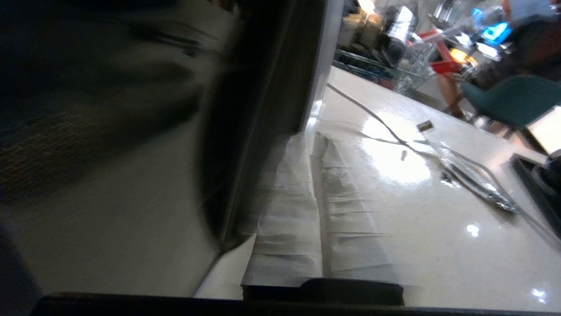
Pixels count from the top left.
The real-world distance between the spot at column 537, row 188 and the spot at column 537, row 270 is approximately two hundred twenty-five millimetres.
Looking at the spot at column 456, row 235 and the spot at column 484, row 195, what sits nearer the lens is the spot at column 456, row 235.
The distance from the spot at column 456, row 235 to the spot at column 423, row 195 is seventy-three millimetres.
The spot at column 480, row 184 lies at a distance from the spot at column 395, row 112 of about two hundred twenty-two millimetres.
